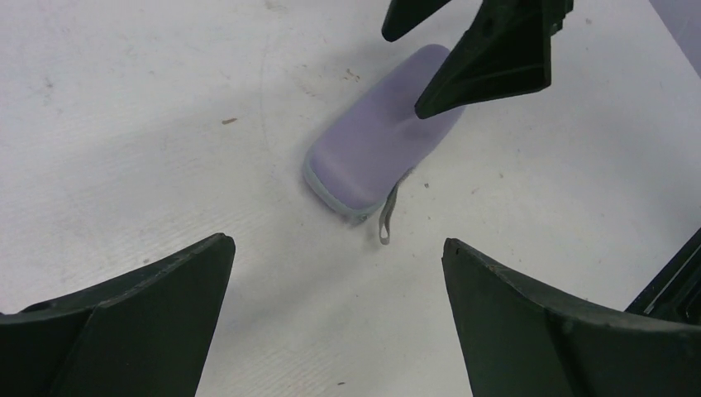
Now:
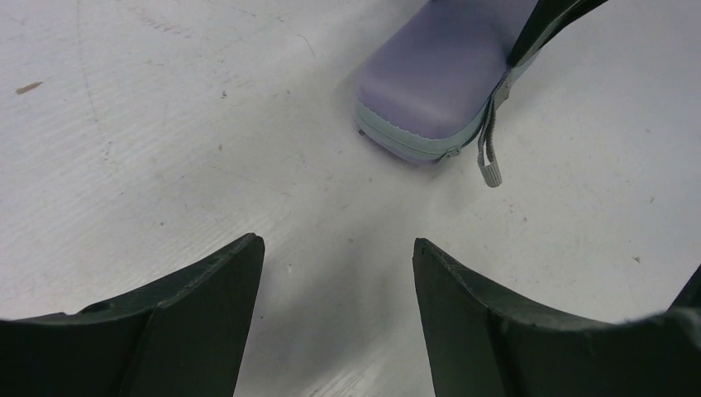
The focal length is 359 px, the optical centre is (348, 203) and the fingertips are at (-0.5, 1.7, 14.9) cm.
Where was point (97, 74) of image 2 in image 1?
[269, 118]
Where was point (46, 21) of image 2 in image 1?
[242, 78]
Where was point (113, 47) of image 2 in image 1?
[280, 102]
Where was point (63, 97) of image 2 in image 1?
[248, 130]
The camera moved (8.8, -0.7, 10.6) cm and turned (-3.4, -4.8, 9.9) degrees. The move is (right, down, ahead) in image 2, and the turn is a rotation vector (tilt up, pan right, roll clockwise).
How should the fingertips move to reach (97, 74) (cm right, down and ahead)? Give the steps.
Same point in image 1: (269, 118)
Lens distortion: small
Without the rotation = (269, 118) rotated by (3.4, 4.8, -9.9) degrees = (284, 109)
Parallax in x = 284 - 97 = 187 px
Pixels from centre = 284 - 348 = -64 px
Depth = (focal length · move right - pixels from centre · move ahead) / parallax = (359 · 8.8 - (-64) · 10.6) / 187 = (3159.2 - (-678.4)) / 187 = 3837.6 / 187 = 20.5 cm
Right of the camera ≈ -14.6 cm
Down from the camera ≈ -7.5 cm
Offset = (right, down, depth) - fingertips = (-14.6, -7.5, 20.5) - (-0.5, 1.7, 14.9) = (-14.1, -9.2, 5.6) cm
If I closed now, would that point be between the fingertips? no
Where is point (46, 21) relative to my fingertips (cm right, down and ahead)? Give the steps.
Same point in image 1: (242, 78)
Lens distortion: small
Without the rotation = (242, 78) rotated by (3.4, 4.8, -9.9) degrees = (250, 75)
Parallax in x = 250 - 46 = 204 px
Pixels from centre = 250 - 348 = -98 px
Depth = (focal length · move right - pixels from centre · move ahead) / parallax = (359 · 8.8 - (-98) · 10.6) / 204 = (3159.2 - (-1038.8)) / 204 = 4198 / 204 = 20.6 cm
Right of the camera ≈ -17.6 cm
Down from the camera ≈ -10.6 cm
Offset = (right, down, depth) - fingertips = (-17.6, -10.6, 20.6) - (-0.5, 1.7, 14.9) = (-17.1, -12.3, 5.7) cm
If I closed now, would that point be between the fingertips? no
